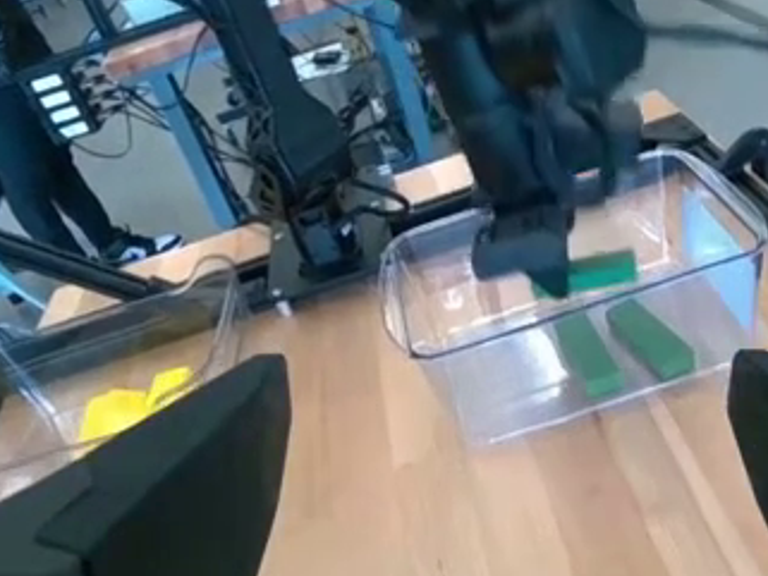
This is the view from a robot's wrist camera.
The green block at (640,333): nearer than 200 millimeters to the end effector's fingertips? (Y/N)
N
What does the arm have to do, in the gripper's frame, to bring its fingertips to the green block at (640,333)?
right 114 millimeters, down 167 millimeters and forward 353 millimeters
